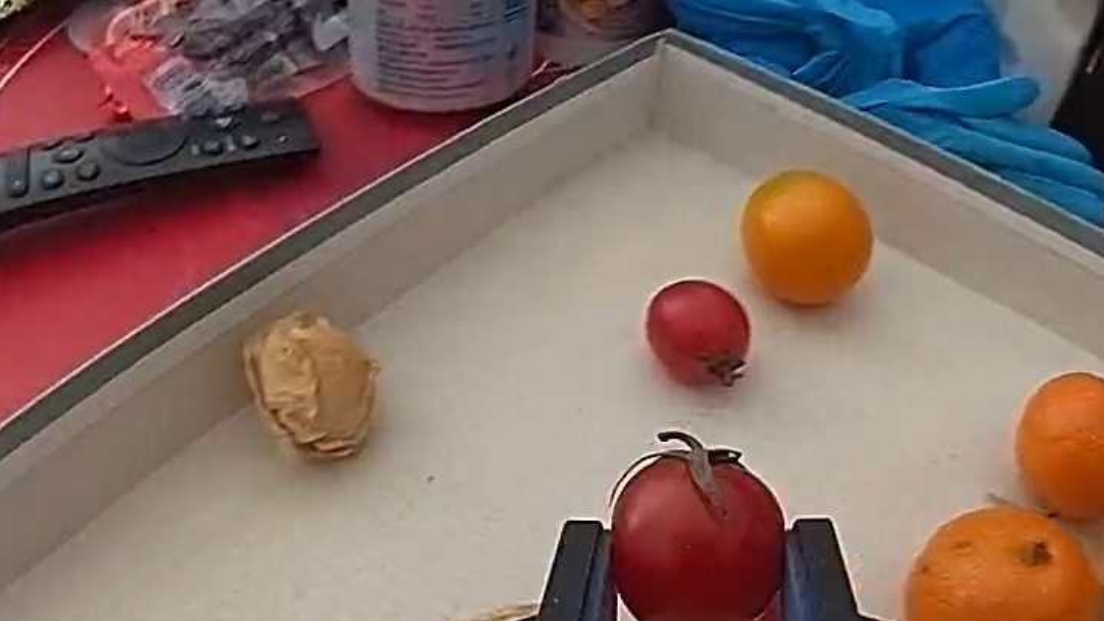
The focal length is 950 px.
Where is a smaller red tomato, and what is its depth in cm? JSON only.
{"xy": [697, 329], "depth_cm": 20.9}
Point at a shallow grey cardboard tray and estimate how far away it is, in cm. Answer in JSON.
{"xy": [547, 102], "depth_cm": 24.9}
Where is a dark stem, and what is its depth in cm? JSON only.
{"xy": [703, 462], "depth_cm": 11.8}
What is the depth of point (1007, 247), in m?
0.256
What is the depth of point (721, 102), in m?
0.284
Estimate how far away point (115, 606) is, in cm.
15.3
